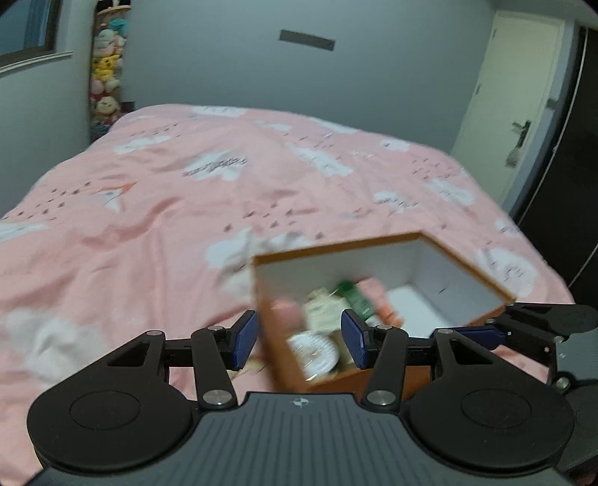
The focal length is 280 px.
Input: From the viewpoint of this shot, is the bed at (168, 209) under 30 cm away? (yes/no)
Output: No.
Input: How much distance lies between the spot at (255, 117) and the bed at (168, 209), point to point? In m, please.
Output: 0.840 m.
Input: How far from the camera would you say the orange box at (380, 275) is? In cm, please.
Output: 46.9 cm.
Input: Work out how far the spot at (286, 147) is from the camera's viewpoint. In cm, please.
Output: 78.9 cm.
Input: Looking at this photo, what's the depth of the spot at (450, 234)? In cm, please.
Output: 57.9 cm.
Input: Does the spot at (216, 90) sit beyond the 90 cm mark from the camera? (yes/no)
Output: Yes.
